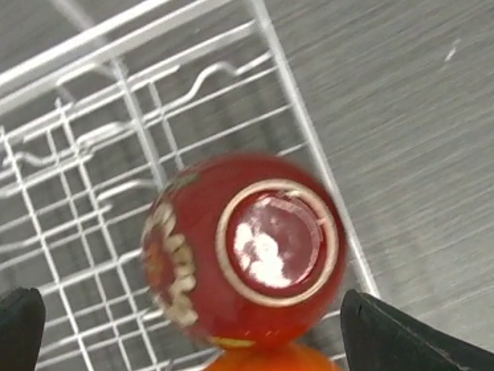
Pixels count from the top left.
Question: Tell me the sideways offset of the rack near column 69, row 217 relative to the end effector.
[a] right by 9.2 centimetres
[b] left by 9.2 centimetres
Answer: [b]

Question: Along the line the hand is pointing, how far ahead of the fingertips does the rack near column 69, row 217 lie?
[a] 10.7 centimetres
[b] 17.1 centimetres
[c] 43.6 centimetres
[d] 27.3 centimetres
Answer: [b]

